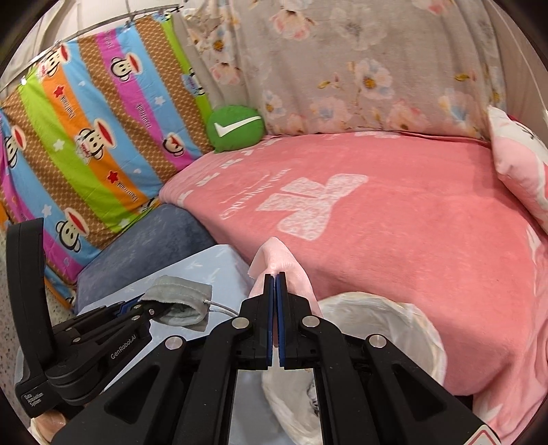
Q1. What is the true 3D distance from the spot at 220,86 to the spot at 125,325?
Options: 58.6 centimeters | 88.7 centimeters | 134.2 centimeters | 38.7 centimeters
A1. 134.2 centimeters

Q2. For this photo, is the spot at 125,325 or the spot at 438,282 closer to the camera?
Options: the spot at 125,325 | the spot at 438,282
A2. the spot at 125,325

Q3. At what distance from the camera does the spot at 119,186 appear?
Options: 46.2 centimeters | 85.0 centimeters
A3. 85.0 centimeters

Q4. Tell me how far it is between the spot at 322,142 and the spot at 438,282.
Options: 157.0 centimeters | 74.5 centimeters
A4. 74.5 centimeters

Q5. What is the distance between the camera and the spot at 322,142?
Options: 83.4 centimeters | 37.8 centimeters | 56.1 centimeters
A5. 83.4 centimeters

Q6. how far away is the spot at 326,273 from the camera in this shot
Options: 60.5 centimeters | 21.4 centimeters | 101.8 centimeters | 35.9 centimeters
A6. 35.9 centimeters

